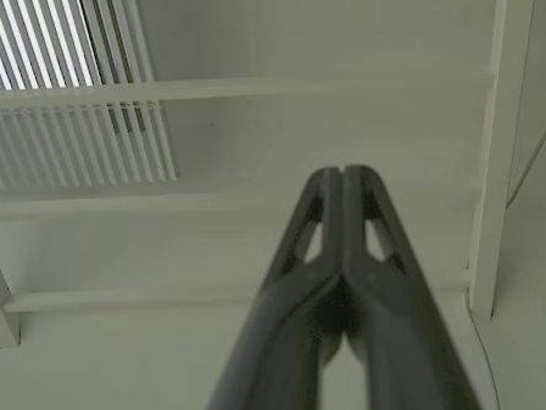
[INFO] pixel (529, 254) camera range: 105.2 centimeters
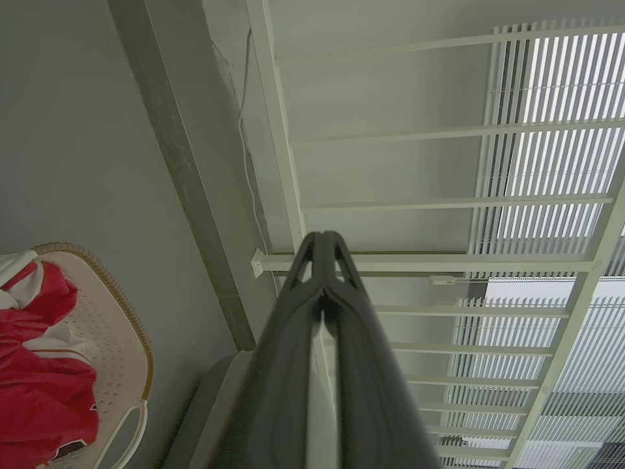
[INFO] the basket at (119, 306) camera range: 43.5 centimeters
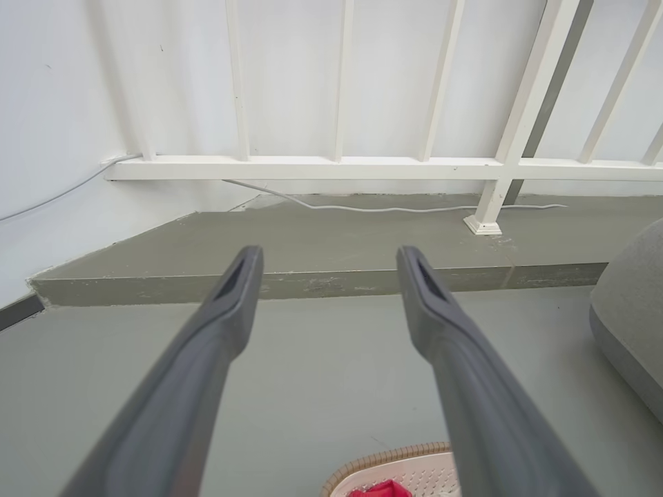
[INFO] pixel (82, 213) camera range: 64.1 centimeters
